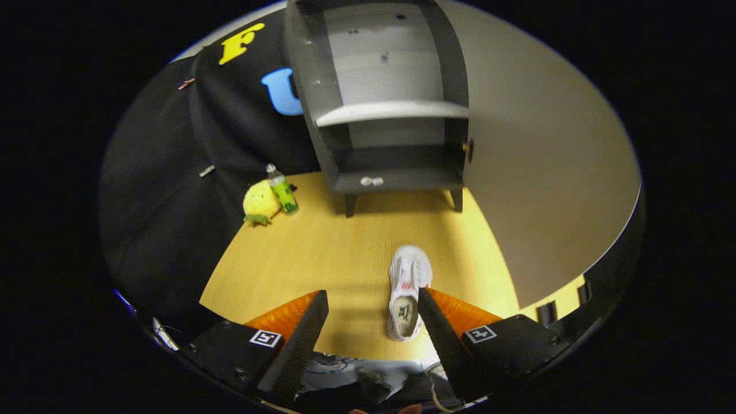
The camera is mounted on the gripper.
Compute the depth of the white shoe at (x=407, y=290) in camera coordinates. Give it in cm.
=> 30.6 cm
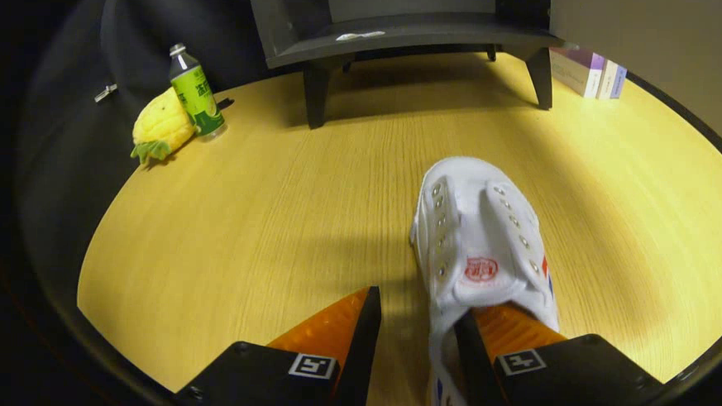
Compute the depth of the spot at pixel (x=310, y=30) in camera coordinates. Give it in cm.
=> 35.1 cm
